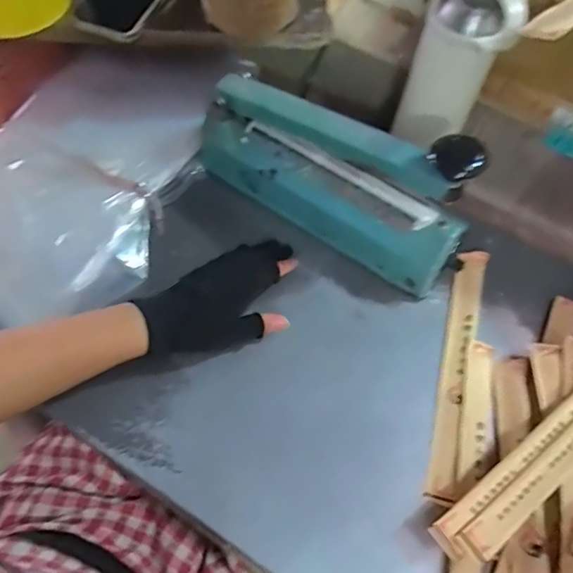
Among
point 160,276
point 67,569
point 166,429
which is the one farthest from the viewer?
point 160,276

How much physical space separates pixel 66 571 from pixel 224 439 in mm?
162

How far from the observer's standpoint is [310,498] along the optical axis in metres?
0.449

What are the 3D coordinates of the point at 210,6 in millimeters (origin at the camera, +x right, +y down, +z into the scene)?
(-76, -283, 485)

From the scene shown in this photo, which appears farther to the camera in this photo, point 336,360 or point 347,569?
point 336,360

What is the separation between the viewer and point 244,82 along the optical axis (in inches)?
19.08

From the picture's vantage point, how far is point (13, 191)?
529 millimetres

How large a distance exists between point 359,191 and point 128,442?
0.331 m

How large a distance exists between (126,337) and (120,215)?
0.559 ft

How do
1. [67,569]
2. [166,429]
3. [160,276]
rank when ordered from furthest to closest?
[160,276], [166,429], [67,569]

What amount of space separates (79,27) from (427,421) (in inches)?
20.40

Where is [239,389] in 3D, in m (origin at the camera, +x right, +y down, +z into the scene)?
(-0.047, 0.103, 0.480)

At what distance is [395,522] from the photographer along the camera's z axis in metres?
0.430

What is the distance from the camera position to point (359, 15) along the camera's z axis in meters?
0.609

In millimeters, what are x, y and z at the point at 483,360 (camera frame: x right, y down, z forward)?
(197, 74, 479)

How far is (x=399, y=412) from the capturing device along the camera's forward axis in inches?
18.55

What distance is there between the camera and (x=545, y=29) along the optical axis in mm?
333

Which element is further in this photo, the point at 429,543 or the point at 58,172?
the point at 58,172

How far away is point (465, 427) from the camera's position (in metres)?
0.453

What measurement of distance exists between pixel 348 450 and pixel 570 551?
7.61 inches

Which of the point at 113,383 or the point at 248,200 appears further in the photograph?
the point at 248,200

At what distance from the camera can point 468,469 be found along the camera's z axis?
1.432ft

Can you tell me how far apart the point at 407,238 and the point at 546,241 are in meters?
0.192
